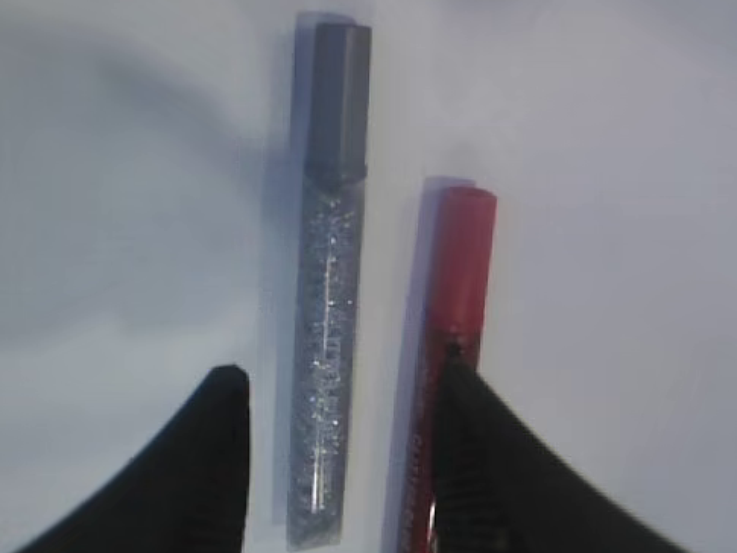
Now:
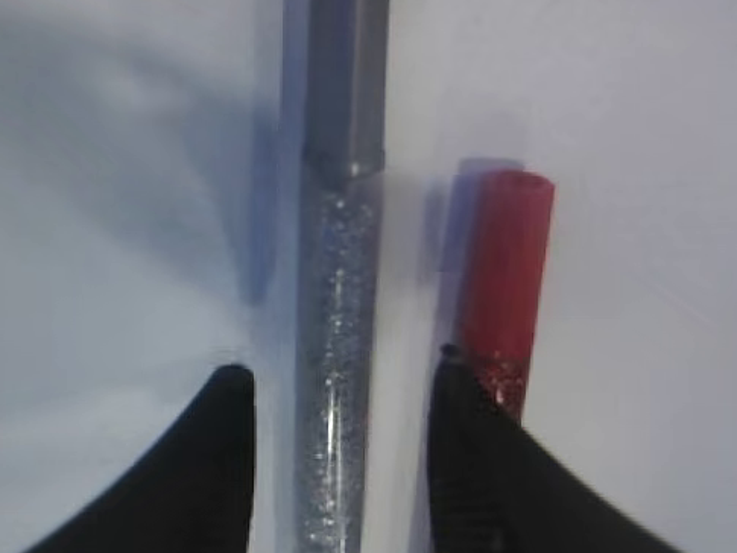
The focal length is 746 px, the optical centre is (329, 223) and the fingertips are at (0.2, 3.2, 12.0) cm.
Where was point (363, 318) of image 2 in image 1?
[348, 296]
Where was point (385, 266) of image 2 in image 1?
[366, 257]
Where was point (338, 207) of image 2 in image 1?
[330, 206]
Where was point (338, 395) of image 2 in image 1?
[327, 357]
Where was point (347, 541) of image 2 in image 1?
[332, 485]
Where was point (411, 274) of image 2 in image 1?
[387, 264]
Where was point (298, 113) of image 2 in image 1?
[302, 136]
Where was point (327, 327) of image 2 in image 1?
[319, 302]
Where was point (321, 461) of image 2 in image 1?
[312, 413]
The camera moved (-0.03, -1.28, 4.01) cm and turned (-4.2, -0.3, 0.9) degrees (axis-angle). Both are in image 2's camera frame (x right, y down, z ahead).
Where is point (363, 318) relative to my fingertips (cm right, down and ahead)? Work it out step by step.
Match in image 1: (348, 296)
Lens distortion: small
Without the rotation = (348, 296) rotated by (4.2, 0.3, -0.9) degrees = (353, 241)
Disparity in y = 241 - 318 = -77 px
Pixels from centre = 241 - 223 = 18 px
Depth = (focal length · move down - pixels from centre · move ahead) / disparity = (746 · (-1.28) - 18 · 4.01) / (-77) = (-954.88 - 72.18) / (-77) = -1027.06 / (-77) = 13.3 cm
Right of the camera = (x - centre x) · depth / focal length = (363 - 329) · 13.3 / 746 = 0.6 cm
Down from the camera = (y - centre y) · depth / focal length = (318 - 223) · 13.3 / 746 = 1.7 cm
From the fingertips = (right, down, depth) - fingertips = (0.6, 1.7, 13.3) - (0.2, 3.2, 12.0) = (0.4, -1.5, 1.3) cm
Between the fingers? no
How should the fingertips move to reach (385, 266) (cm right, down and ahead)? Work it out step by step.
Match in image 1: (366, 257)
Lens distortion: small
Without the rotation = (366, 257) rotated by (4.2, 0.3, -0.9) degrees = (370, 202)
Disparity in y = 202 - 266 = -64 px
Pixels from centre = 202 - 223 = -21 px
Depth = (focal length · move down - pixels from centre · move ahead) / disparity = (746 · (-1.28) - (-21) · 4.01) / (-64) = (-954.88 - (-84.21)) / (-64) = -870.67 / (-64) = 13.6 cm
Right of the camera = (x - centre x) · depth / focal length = (385 - 329) · 13.6 / 746 = 1.0 cm
Down from the camera = (y - centre y) · depth / focal length = (266 - 223) · 13.6 / 746 = 0.8 cm
From the fingertips = (right, down, depth) - fingertips = (1.0, 0.8, 13.6) - (0.2, 3.2, 12.0) = (0.8, -2.4, 1.6) cm
Between the fingers? no
